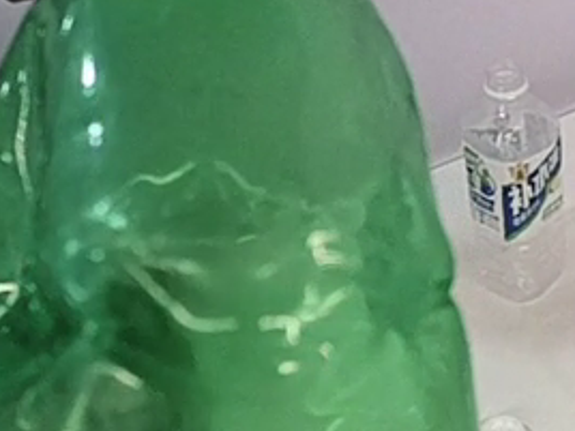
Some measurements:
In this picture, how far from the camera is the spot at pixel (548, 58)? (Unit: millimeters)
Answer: 799mm, roughly.
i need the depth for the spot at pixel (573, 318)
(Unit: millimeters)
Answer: Estimated at 547mm.
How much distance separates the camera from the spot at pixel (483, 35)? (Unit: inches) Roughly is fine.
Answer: I'd say 30in.
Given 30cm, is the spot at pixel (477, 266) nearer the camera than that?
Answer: No.
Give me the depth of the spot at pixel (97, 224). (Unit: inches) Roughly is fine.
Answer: I'd say 2in.
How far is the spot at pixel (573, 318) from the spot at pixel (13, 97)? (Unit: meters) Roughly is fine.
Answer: About 0.55m, straight-line.
